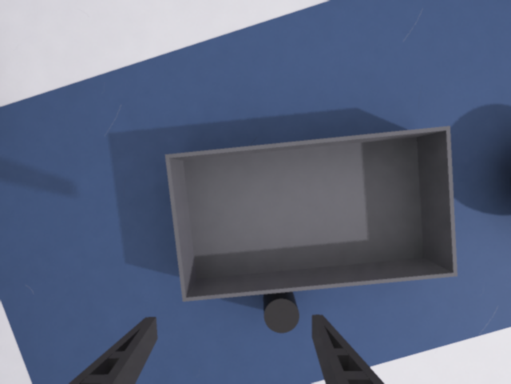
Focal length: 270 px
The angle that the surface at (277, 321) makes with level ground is 0 degrees.
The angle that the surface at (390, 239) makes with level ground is 0 degrees.
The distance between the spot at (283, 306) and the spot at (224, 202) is 9 centimetres.
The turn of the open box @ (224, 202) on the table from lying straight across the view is 6 degrees.
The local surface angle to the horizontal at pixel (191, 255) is 88 degrees.
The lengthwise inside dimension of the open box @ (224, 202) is 18 centimetres.
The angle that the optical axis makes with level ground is 86 degrees.
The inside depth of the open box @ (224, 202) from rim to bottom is 3 centimetres.
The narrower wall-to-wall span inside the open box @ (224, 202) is 10 centimetres.
